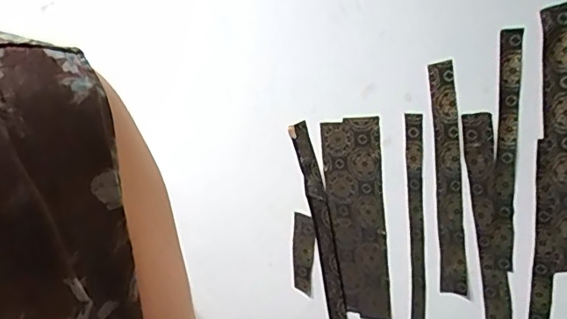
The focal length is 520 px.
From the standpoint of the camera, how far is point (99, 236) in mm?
232

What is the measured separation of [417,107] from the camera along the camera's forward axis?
0.90 m

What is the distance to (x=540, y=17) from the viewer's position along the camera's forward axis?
0.85 meters

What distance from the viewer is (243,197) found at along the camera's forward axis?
1.11 m

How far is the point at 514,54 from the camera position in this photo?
818mm

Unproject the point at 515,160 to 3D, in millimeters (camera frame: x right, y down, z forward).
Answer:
(378, 2, 844)

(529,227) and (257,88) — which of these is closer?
(529,227)

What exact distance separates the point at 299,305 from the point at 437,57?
57.2 cm

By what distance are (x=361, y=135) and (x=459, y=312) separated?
365 mm

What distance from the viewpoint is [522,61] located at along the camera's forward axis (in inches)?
32.63

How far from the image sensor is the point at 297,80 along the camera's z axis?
3.243 ft

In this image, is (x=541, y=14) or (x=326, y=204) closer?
(x=541, y=14)

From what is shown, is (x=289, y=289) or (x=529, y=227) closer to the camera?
(x=529, y=227)

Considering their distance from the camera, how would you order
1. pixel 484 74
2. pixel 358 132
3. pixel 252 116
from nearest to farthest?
pixel 484 74, pixel 358 132, pixel 252 116

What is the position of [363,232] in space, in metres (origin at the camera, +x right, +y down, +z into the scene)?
(0.153, 0.140, 0.989)

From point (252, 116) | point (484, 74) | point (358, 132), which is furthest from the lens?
point (252, 116)

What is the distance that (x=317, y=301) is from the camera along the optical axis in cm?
106.2

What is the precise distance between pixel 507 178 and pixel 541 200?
0.06 m

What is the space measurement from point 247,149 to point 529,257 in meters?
0.56

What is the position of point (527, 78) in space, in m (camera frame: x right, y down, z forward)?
(0.392, -0.130, 0.830)

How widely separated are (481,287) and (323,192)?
0.33 meters

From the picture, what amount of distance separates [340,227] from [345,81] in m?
0.28

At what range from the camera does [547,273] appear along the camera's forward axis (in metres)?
0.85
